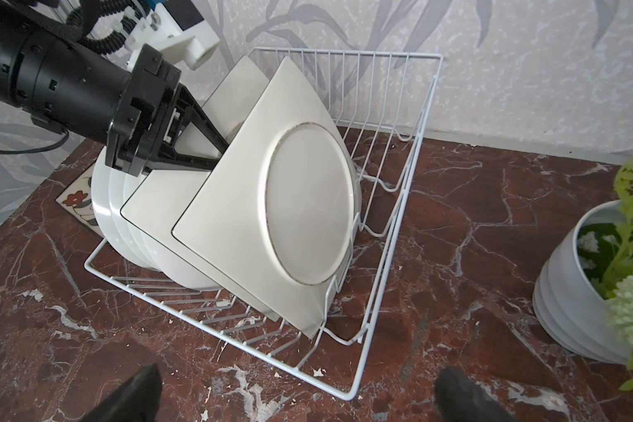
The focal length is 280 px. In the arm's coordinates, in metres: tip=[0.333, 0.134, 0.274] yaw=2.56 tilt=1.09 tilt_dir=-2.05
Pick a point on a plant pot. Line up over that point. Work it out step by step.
Plant pot: pixel (570, 307)
Where the gripper would land: (337, 412)
Offset right in the picture ≈ 0.221 m
Offset up in the picture ≈ 0.068 m
Picture right, in the arm's axes = (cos(yaw), sin(yaw)) = (cos(2.56), sin(2.56)) = (-0.836, 0.549)
Picture up, in the arm's axes = (-sin(yaw), cos(yaw)) = (-0.549, -0.836)
Move = offset right * picture right + offset up * picture up = 0.221 * (-0.836, 0.549) + 0.068 * (-0.549, -0.836) = (-0.222, 0.064) m
Target = tip + move = (0.333, 0.134) + (-0.222, 0.064) = (0.111, 0.198) m
Length of the move = sqrt((-0.222)^2 + 0.064^2) = 0.231 m
Already lined up (within 0.02 m)? 0.231 >= 0.02, so no
